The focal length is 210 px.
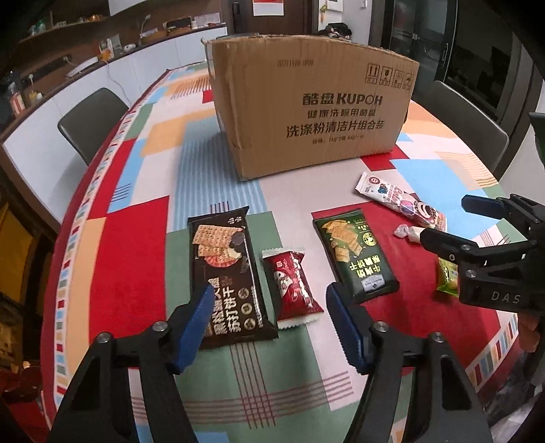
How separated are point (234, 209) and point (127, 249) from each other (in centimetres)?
12.7

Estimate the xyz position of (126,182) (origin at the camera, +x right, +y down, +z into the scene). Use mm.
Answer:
(-211, -72, 250)

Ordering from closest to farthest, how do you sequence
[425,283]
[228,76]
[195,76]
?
1. [228,76]
2. [425,283]
3. [195,76]

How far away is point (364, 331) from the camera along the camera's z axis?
69mm

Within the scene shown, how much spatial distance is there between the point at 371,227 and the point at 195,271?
172mm

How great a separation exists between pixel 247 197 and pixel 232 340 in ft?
0.47

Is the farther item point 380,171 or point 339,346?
point 380,171

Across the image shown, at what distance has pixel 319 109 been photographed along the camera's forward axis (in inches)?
6.97

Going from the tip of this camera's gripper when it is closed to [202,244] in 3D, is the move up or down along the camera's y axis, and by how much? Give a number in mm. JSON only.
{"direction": "up", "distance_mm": 24}

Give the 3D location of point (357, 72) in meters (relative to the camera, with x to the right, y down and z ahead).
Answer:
(0.086, -0.157, 0.147)

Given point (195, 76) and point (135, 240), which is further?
point (195, 76)

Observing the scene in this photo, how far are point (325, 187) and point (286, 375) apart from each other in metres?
0.19

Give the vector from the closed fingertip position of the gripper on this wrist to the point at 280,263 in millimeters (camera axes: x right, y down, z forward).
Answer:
(8, -11, 28)

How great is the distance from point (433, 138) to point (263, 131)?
0.40m

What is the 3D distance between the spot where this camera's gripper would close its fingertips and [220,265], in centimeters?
5.1

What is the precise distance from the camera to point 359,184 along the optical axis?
221 mm

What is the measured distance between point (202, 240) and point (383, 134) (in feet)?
0.84

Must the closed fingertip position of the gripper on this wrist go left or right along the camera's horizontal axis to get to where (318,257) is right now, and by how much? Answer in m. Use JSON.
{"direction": "right", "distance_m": 0.043}

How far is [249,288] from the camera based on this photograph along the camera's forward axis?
15.1cm

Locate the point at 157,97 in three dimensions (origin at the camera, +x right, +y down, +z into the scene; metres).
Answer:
(-0.340, -0.406, 0.468)

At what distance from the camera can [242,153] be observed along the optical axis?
0.637 feet

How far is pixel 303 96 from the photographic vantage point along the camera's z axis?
6.37 inches

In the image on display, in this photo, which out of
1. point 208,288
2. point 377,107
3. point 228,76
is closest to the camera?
point 208,288

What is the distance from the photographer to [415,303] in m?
0.15

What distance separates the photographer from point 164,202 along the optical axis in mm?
223

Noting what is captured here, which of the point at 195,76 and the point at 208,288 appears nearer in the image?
the point at 208,288

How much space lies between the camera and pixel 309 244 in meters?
0.19
